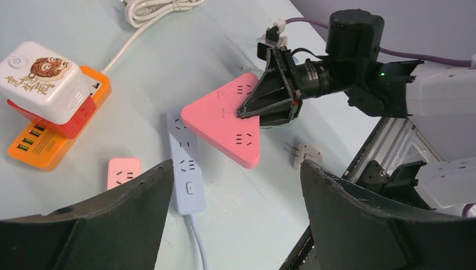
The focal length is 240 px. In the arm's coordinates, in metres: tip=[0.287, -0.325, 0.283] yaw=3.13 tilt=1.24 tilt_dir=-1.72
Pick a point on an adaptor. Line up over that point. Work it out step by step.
Adaptor: pixel (44, 84)
Where the gripper would land: (179, 200)
Error right in the picture ≈ -0.155 m
Error up in the picture ≈ 0.092 m
Picture right, in the arm's axes = (cos(yaw), sin(yaw)) = (cos(3.13), sin(3.13)) = (-1.000, 0.012)
Picture up, in the arm's axes = (-sin(yaw), cos(yaw)) = (-0.012, -1.000)
Move = error right × picture right + error up × picture up = -0.155 × (-1.000, 0.012) + 0.092 × (-0.012, -1.000) = (0.154, -0.094) m
Target = tip + move = (0.287, -0.325) + (0.154, -0.094) = (0.441, -0.419) m
Length of the move = √(0.154² + (-0.094)²) = 0.180 m
Lined up before moving (within 0.02 m)? 0.180 ≥ 0.02, so no
